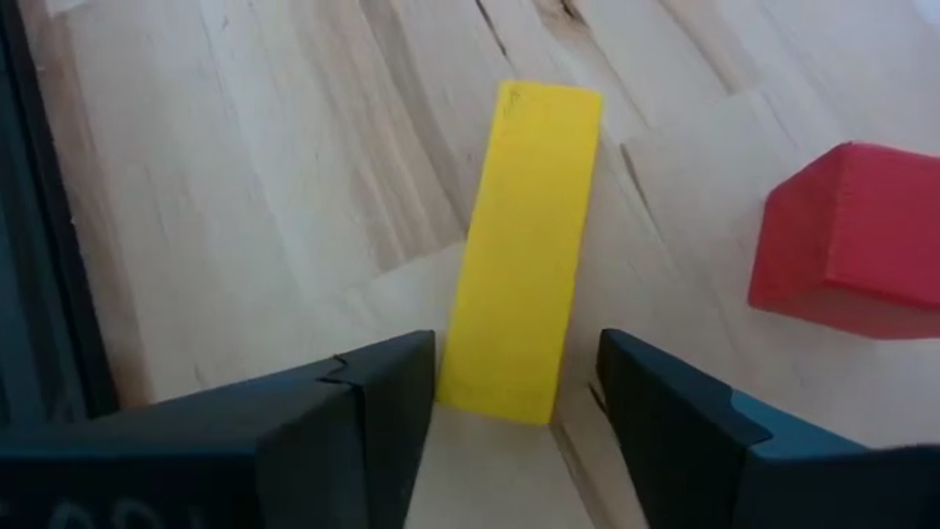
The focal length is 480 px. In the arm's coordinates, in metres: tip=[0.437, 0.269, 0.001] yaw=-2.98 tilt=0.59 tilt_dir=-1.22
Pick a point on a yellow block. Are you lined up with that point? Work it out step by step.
Yellow block: pixel (510, 315)
Where the gripper would land: (518, 352)
Error right in the picture: about -0.001 m
Error up in the picture: about 0.006 m
Picture right, in the arm's axes = (cos(yaw), sin(yaw)) = (cos(-2.98), sin(-2.98)) = (-0.987, -0.161)
Picture up, in the arm's axes = (-sin(yaw), cos(yaw)) = (0.161, -0.987)
Move = error right * picture right + error up * picture up = -0.001 * (-0.987, -0.161) + 0.006 * (0.161, -0.987) = (0.002, -0.006) m
Target = tip + move = (0.437, 0.269) + (0.002, -0.006) = (0.439, 0.263) m
Length of the move = sqrt(0.002^2 + (-0.006)^2) = 0.006 m
Lined up (within 0.02 m)? 0.006 < 0.02, so yes
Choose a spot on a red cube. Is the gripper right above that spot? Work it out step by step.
Red cube: pixel (846, 265)
Where the gripper would land: (518, 352)
Error right in the picture: about 0.058 m
Error up in the picture: about 0.013 m
Picture right, in the arm's axes = (cos(yaw), sin(yaw)) = (cos(-2.98), sin(-2.98)) = (-0.987, -0.161)
Picture up, in the arm's axes = (-sin(yaw), cos(yaw)) = (0.161, -0.987)
Move = error right * picture right + error up * picture up = 0.058 * (-0.987, -0.161) + 0.013 * (0.161, -0.987) = (-0.055, -0.022) m
Target = tip + move = (0.437, 0.269) + (-0.055, -0.022) = (0.382, 0.247) m
Length of the move = sqrt((-0.055)^2 + (-0.022)^2) = 0.059 m
Lined up (within 0.02 m)? 0.059 >= 0.02, so no
